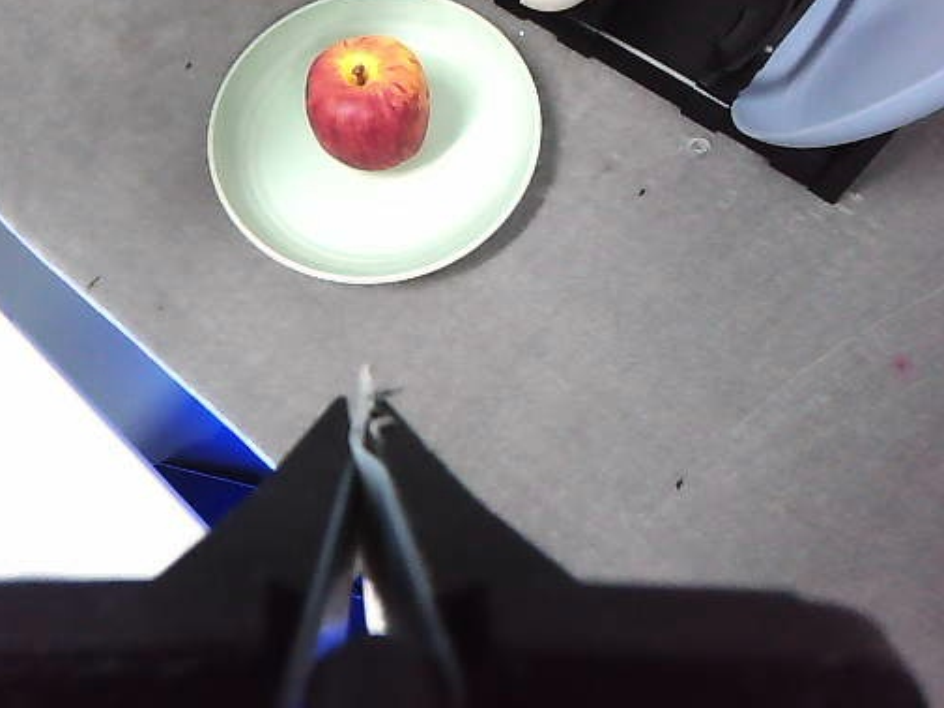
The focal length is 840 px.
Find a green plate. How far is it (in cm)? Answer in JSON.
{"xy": [333, 221], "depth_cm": 50.1}
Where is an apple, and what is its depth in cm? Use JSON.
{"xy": [367, 83], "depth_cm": 45.8}
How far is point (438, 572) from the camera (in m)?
0.081
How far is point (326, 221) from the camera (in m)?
0.502
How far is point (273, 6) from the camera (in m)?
0.571
